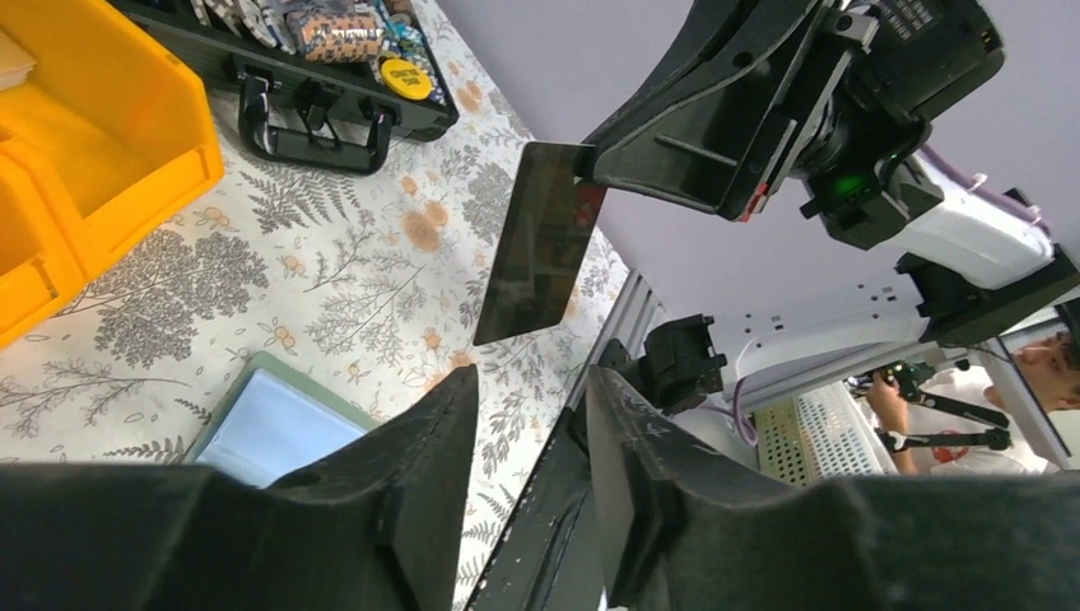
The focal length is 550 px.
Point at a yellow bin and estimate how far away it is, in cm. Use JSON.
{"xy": [110, 152], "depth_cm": 34.1}
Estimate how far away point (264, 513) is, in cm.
4.1
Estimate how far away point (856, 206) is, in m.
0.328
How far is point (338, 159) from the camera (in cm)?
47.2
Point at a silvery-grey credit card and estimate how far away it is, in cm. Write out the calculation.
Pixel: (553, 213)
Edge pixels: (521, 334), (571, 146)
Span in the image = √((571 − 521)² + (334 − 146)²) = 195 px
True span ≈ 7.9 cm
Distance = focal length × true span ÷ span in the image = 550 × 7.9 ÷ 195 = 22.3 cm
